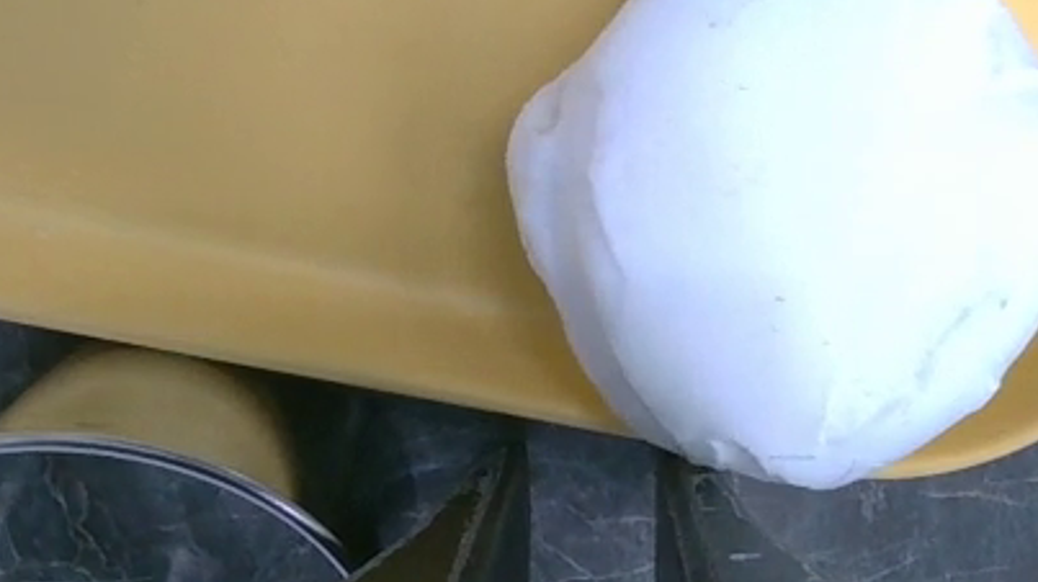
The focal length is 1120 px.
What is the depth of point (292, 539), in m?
0.15
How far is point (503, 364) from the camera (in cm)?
13.5
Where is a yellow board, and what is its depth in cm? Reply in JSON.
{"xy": [42, 9], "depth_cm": 11.6}
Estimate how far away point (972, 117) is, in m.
0.11
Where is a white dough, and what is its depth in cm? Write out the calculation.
Location: (799, 150)
Edge pixels: (573, 347), (1027, 44)
Size in the image = sqrt((1027 - 573)**2 + (347 - 44)**2) = 546 px
Physical size ~ 5.6 cm
Depth = focal length * physical size / size in the image = 1120 * 5.6 / 546 = 11.5 cm
